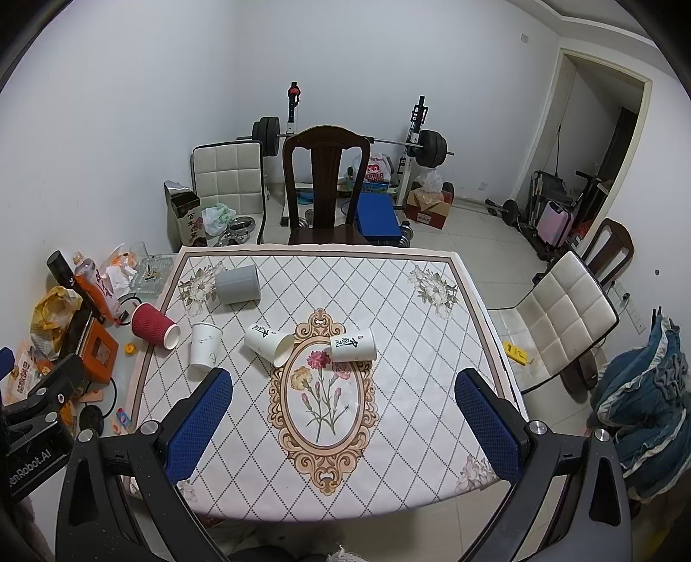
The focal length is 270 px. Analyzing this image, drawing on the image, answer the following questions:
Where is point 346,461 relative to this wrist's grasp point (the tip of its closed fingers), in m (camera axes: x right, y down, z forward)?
(0.004, 0.273, 0.297)

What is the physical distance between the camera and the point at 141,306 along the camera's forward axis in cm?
49.6

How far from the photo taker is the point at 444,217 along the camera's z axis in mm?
2201

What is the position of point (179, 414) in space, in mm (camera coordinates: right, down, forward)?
(-59, 43, 75)

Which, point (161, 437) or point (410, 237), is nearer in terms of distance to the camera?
point (161, 437)

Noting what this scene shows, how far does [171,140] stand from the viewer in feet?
3.04

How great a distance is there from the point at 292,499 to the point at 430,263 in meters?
0.74

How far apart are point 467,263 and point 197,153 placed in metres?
2.07

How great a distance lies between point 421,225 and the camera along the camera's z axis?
7.492 feet

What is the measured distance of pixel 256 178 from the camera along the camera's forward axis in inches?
51.36

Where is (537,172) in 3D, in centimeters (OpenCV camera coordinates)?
(223.4, -140.7, 223.2)

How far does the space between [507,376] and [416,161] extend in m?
2.02

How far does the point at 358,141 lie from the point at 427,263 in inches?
29.77

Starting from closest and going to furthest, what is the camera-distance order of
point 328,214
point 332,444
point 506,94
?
1. point 332,444
2. point 328,214
3. point 506,94

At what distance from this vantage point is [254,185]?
4.350 feet

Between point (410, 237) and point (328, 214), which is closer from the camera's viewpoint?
point (328, 214)

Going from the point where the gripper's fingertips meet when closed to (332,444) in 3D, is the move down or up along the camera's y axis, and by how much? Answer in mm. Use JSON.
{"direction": "down", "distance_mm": 246}

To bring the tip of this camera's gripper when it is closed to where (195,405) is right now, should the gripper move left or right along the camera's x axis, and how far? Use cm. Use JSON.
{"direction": "left", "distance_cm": 5.6}

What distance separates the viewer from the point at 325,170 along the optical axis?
1223mm

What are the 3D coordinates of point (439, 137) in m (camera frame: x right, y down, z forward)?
(0.772, -1.261, 1.776)

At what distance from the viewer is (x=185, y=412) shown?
0.08 metres

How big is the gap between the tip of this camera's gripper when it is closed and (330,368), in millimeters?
441

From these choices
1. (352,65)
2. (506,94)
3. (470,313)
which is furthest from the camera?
(506,94)

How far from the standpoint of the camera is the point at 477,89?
1.70m

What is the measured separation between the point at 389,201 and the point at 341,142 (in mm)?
947

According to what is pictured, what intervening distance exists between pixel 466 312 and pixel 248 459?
650 millimetres

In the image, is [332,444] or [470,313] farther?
[470,313]
